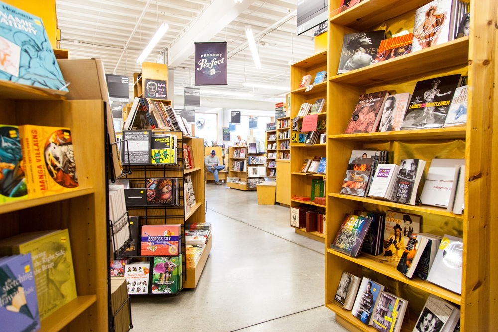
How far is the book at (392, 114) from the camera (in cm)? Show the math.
Edge pixels: (399, 93), (388, 131)
Physical size ≈ 26.8 cm
Size in the image = √((399 - 388)² + (131 - 93)²) = 40 px
Focal length ≈ 290 px
Distance = focal length · physical size / size in the image = 290 · 26.8 / 40 = 194.3 cm
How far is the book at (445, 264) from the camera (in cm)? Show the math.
Edge pixels: (445, 235), (445, 289)
Physical size ≈ 30.0 cm
Size in the image = 289 - 235 = 54 px
Distance = focal length · physical size / size in the image = 290 · 30.0 / 54 = 161.1 cm
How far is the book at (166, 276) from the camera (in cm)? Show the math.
Edge pixels: (166, 256), (166, 294)
Physical size ≈ 33.4 cm
Size in the image = 294 - 256 = 38 px
Distance = focal length · physical size / size in the image = 290 · 33.4 / 38 = 254.9 cm
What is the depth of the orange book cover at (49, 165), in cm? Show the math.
Edge pixels: (43, 126), (54, 194)
Physical size ≈ 26.2 cm
Size in the image = √((54 - 43)² + (194 - 126)²) = 69 px
Distance = focal length · physical size / size in the image = 290 · 26.2 / 69 = 110.1 cm
